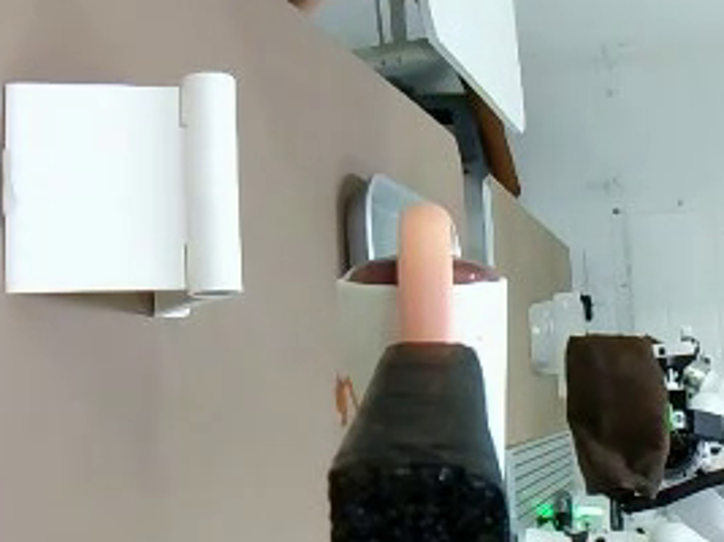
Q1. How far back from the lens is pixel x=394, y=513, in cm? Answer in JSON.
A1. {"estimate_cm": 9.1}

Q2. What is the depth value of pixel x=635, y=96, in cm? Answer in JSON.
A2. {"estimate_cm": 398.0}

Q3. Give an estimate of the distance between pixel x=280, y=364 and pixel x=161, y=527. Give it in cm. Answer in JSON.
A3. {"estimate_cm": 19.6}

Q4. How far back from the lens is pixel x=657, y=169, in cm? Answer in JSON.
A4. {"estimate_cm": 393.6}

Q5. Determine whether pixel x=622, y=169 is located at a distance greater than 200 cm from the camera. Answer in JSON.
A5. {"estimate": true}

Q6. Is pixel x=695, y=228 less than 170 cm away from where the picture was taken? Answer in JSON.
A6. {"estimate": false}

